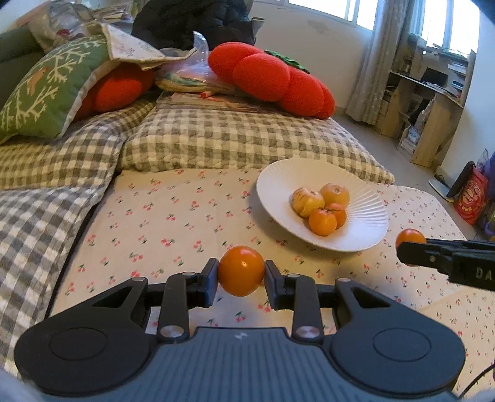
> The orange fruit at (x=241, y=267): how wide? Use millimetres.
I'd say 29 millimetres.
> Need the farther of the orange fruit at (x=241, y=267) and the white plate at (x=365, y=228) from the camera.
The white plate is the farther one.
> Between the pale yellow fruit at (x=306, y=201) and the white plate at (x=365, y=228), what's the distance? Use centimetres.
They're about 10.1 centimetres apart.
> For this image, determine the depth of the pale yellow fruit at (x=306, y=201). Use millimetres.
It's about 318 millimetres away.
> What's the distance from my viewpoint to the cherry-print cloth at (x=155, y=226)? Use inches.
12.2 inches, roughly.
